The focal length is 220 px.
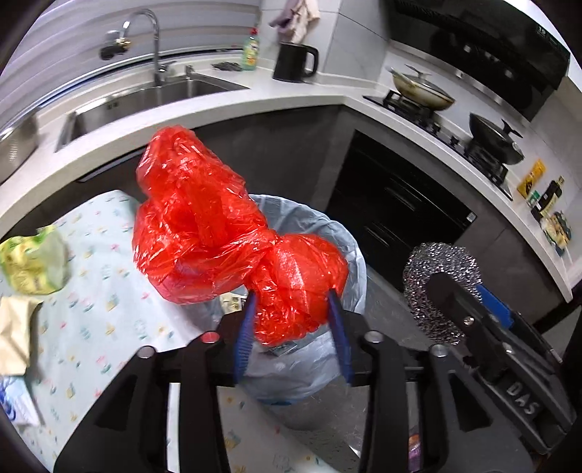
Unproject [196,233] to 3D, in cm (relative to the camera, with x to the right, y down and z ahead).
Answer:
(-5.2, -0.2, 11.5)

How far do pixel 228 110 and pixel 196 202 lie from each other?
1.501ft

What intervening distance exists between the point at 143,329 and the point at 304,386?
0.611 feet

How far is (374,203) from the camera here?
938mm

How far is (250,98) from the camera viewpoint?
1.631 ft

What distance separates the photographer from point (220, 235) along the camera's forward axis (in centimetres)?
11.7

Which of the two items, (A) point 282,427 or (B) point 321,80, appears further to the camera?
(B) point 321,80

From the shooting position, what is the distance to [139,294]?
0.671ft

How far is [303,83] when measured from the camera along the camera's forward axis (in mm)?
740

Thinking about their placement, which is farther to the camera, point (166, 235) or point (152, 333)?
point (152, 333)

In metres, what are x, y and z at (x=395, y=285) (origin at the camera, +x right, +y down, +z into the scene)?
(0.545, 0.257, 1.073)

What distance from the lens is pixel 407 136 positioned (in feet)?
2.156

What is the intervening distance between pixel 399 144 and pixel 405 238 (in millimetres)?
414

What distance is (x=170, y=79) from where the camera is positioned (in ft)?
2.089

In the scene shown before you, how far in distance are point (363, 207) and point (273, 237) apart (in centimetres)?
93.6

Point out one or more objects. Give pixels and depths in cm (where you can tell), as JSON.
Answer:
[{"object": "trash bin", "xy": [351, 247], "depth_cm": 29.6}, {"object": "sink", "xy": [146, 98], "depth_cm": 59.7}, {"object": "scourer", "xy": [440, 262], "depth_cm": 11.8}, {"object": "floral cloth", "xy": [95, 291]}, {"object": "green packet", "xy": [35, 260]}, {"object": "crumpled red plastic bag", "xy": [196, 226], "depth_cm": 11.3}]

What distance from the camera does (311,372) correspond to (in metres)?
0.194

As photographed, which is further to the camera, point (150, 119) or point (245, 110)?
point (245, 110)
